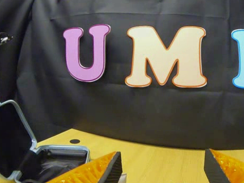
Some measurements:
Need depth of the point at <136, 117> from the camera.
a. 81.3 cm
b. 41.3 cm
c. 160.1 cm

a. 81.3 cm

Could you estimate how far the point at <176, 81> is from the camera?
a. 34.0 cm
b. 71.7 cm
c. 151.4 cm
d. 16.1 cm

b. 71.7 cm

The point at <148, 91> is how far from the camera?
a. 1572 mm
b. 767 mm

b. 767 mm

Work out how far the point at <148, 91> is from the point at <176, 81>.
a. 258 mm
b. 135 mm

b. 135 mm

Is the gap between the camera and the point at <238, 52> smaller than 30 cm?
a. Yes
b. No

b. No

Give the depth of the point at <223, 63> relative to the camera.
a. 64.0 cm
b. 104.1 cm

a. 64.0 cm

